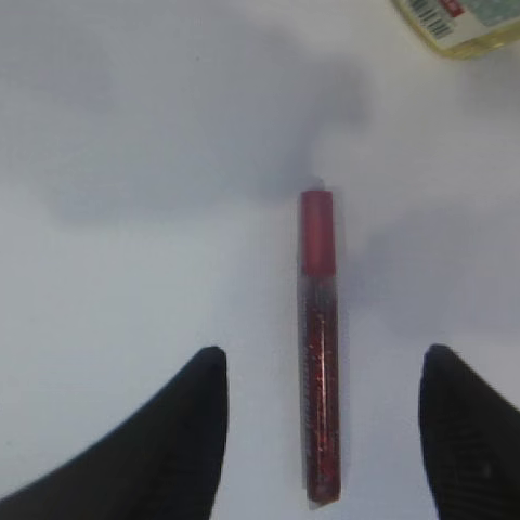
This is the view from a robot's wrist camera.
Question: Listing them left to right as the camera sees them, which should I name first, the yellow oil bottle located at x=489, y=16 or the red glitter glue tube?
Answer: the red glitter glue tube

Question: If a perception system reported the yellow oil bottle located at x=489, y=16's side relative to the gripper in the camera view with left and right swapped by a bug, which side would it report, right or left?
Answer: left

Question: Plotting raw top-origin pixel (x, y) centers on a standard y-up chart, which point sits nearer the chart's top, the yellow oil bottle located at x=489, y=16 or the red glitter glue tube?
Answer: the red glitter glue tube

